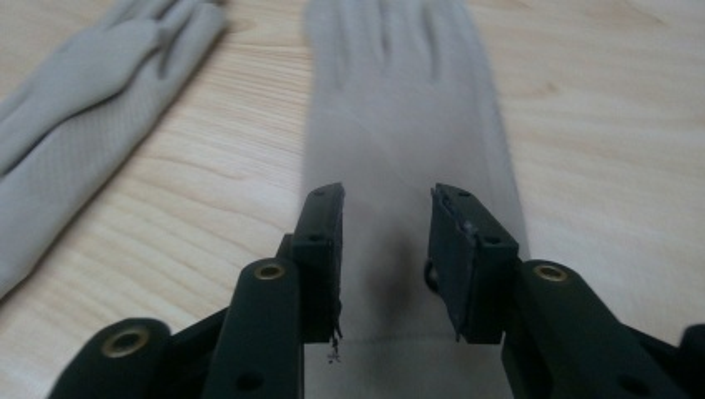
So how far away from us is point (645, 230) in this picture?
5.4 inches
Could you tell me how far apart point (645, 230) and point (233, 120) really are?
7.2 inches
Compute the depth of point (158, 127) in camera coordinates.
7.0 inches
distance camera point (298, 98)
7.1 inches
